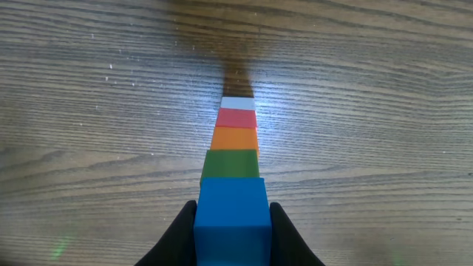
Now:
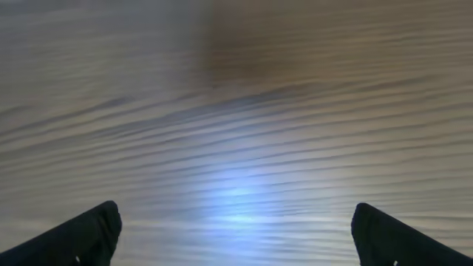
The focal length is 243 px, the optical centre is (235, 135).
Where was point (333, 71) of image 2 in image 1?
out of view
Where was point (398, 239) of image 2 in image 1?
on the gripper
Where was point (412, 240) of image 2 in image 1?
on the gripper
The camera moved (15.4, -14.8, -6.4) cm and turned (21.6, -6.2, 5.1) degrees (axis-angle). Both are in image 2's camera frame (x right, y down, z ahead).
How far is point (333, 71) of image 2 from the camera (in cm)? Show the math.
Match in image 1: out of view, so can't triangulate
Depth ≈ 20.9 cm
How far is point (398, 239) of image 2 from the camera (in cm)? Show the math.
Match in image 1: it moves with the camera, so can't triangulate
Depth ≈ 7.0 cm
